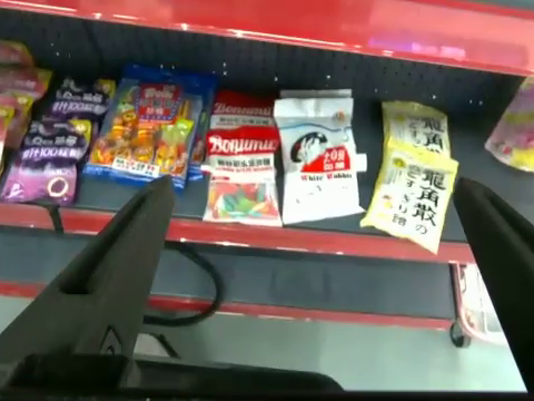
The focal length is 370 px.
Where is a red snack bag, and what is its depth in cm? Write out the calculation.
Position in the image: (243, 135)
Edge pixels: (206, 159), (272, 158)
Apparent size = sqrt((272 - 206)^2 + (159 - 158)^2) = 66 px
Physical size: about 11.1 cm
Distance = focal length * physical size / apparent size = 370 * 11.1 / 66 = 62.2 cm
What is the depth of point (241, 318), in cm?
100.1
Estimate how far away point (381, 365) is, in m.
0.991
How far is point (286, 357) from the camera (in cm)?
97.7
